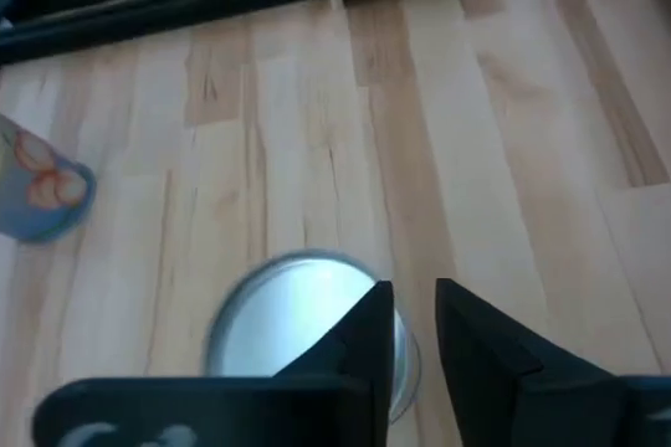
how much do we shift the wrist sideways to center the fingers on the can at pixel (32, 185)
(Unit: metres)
left 0.221 metres

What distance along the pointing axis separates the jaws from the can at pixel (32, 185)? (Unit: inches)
5.5 inches

